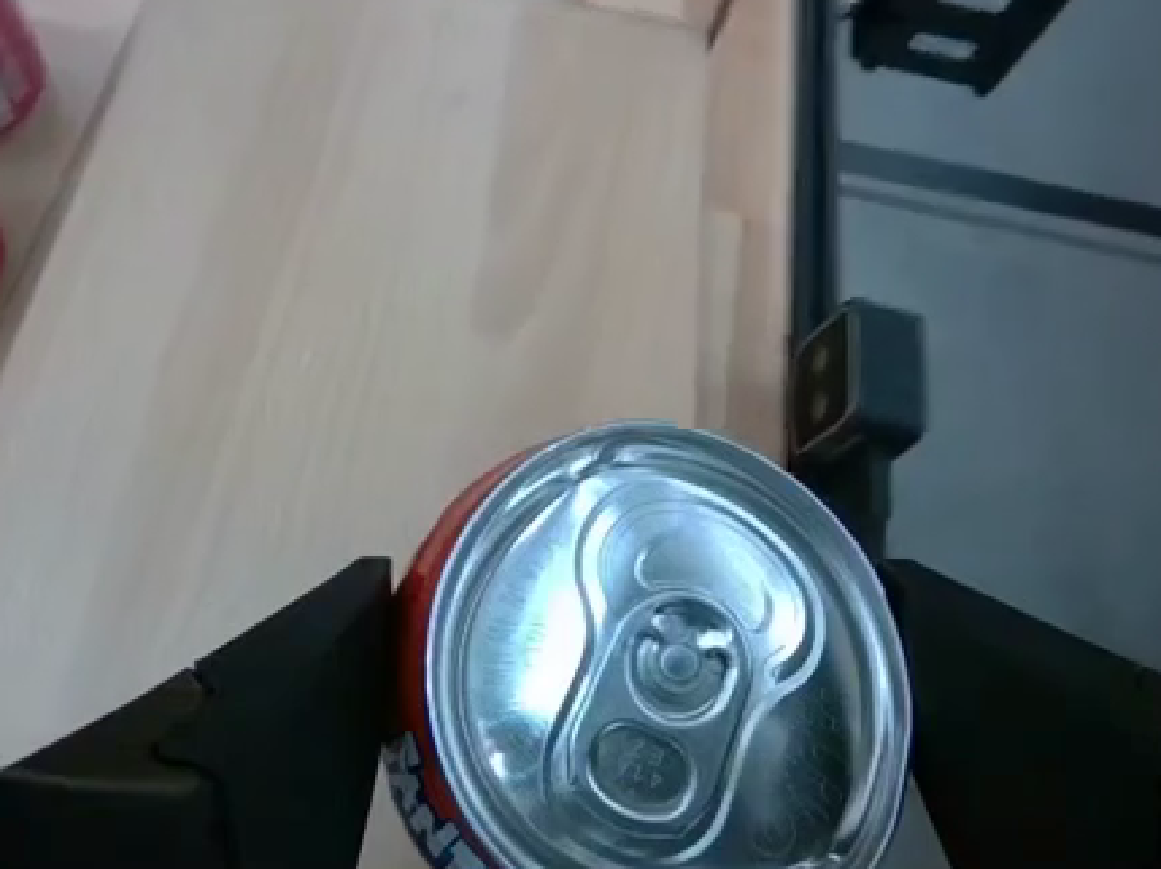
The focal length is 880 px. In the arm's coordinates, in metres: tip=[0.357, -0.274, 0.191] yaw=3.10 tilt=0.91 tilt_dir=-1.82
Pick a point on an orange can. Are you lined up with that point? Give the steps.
Orange can: at (646, 684)
Spot straight below the gripper: (636, 605)
Error right in the picture: about -0.002 m
Error up in the picture: about -0.012 m
Picture right, in the arm's axes = (cos(yaw), sin(yaw)) = (cos(3.10), sin(3.10)) = (-0.999, 0.042)
Picture up, in the arm's axes = (-sin(yaw), cos(yaw)) = (-0.042, -0.999)
Move = error right * picture right + error up * picture up = -0.002 * (-0.999, 0.042) + (-0.012) * (-0.042, -0.999) = (0.003, 0.012) m
Goal = tip + move = (0.357, -0.274) + (0.003, 0.012) = (0.360, -0.262) m
Distance to move = sqrt(0.003^2 + 0.012^2) = 0.012 m
Lined up (within 0.02 m)? 0.012 < 0.02, so yes
